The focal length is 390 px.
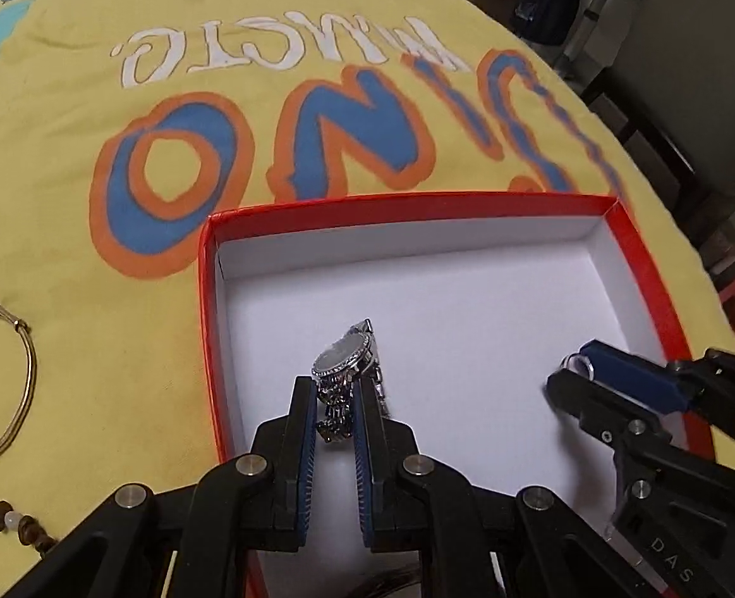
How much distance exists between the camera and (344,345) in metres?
0.135

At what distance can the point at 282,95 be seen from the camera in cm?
20.0

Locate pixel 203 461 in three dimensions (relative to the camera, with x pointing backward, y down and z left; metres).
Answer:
(-0.112, 0.054, 0.053)

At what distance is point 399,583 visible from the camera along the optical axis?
0.107m

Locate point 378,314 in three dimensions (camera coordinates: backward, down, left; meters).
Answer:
(-0.155, 0.006, -0.004)

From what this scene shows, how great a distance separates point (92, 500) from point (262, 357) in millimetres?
83

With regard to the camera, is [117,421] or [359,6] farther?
[359,6]

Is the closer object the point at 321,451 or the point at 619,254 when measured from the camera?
the point at 321,451

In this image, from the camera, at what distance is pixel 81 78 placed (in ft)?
0.596

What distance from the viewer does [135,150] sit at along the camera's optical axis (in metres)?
0.160

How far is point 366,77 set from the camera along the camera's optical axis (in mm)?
224

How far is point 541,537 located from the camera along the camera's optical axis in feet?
0.186

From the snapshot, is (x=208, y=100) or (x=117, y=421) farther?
(x=208, y=100)

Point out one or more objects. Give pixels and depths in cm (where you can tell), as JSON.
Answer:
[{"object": "red box", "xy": [648, 264], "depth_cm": 16.3}, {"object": "grey chair", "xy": [704, 68]}, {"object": "silver watch", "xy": [344, 359], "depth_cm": 12.7}]

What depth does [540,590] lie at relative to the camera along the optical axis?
1.82 inches

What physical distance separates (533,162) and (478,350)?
5.56 inches

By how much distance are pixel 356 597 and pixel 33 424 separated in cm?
13.0

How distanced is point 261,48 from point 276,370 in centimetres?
22.6
